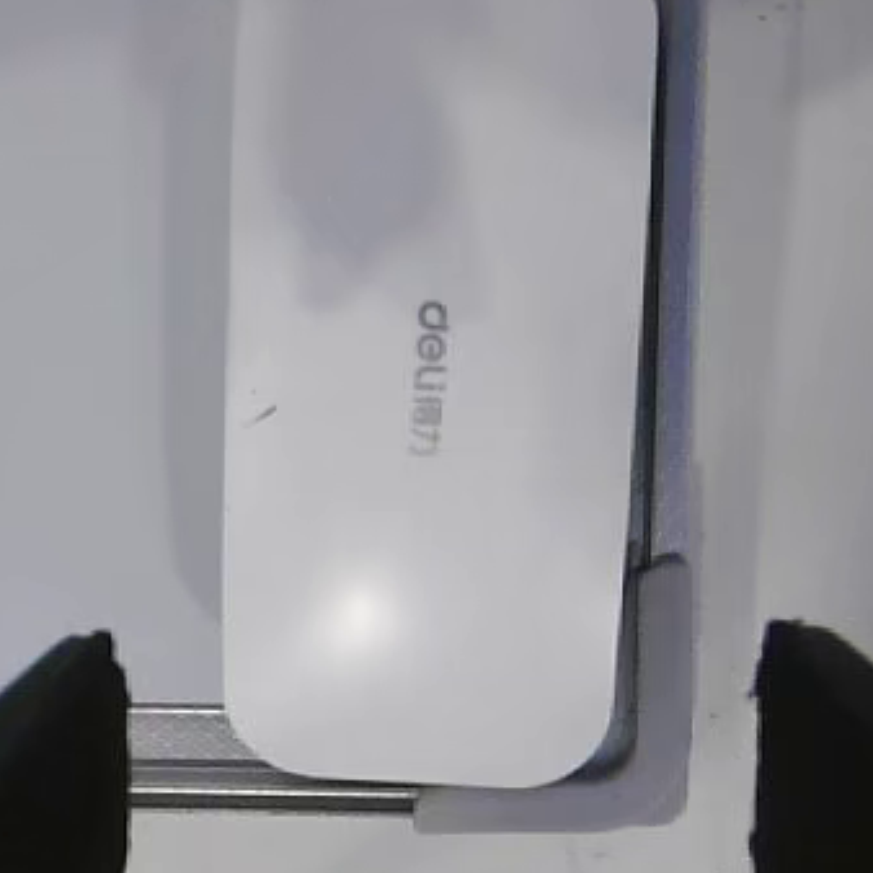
How far forward along the gripper's pointing direction does the eraser at (437, 349) sit relative to the gripper's fingertips in inches? Format: JSON
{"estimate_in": 2.9}
need to line up on the eraser at (437, 349), how much each way
Report lengths in inches. Format: JSON Use signs: + is right and up.
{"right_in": 0.1, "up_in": 0.4}
